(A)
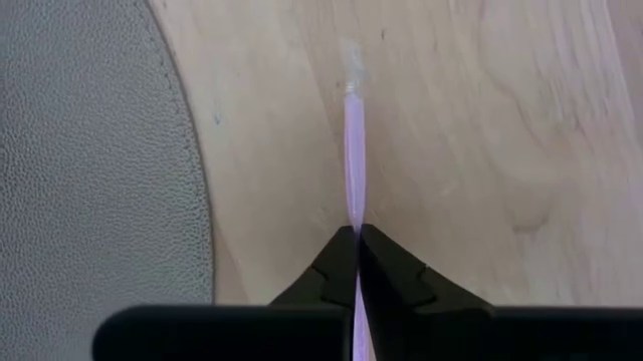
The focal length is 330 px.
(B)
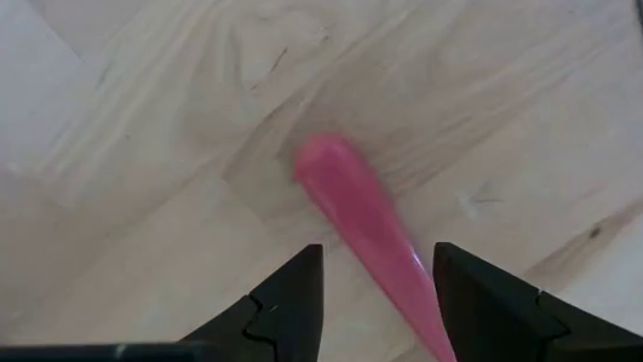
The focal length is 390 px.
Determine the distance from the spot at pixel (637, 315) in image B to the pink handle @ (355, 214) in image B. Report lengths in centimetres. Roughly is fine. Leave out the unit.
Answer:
10
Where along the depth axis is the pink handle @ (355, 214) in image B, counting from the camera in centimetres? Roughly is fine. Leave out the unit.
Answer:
12
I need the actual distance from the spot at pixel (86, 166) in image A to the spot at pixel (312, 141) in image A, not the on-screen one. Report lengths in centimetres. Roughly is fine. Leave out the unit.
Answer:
7
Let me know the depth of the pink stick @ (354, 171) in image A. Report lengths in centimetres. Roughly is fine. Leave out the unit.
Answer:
10
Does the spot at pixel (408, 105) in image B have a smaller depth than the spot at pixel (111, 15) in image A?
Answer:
no
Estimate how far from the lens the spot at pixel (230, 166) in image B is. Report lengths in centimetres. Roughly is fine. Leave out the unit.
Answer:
12
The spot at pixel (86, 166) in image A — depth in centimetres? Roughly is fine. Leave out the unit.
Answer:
10
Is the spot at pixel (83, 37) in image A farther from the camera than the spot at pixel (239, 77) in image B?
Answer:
no
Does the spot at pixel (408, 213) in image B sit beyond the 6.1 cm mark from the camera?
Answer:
yes
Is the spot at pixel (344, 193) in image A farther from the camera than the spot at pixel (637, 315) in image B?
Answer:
no
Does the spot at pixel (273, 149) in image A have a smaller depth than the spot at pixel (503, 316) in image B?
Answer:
no
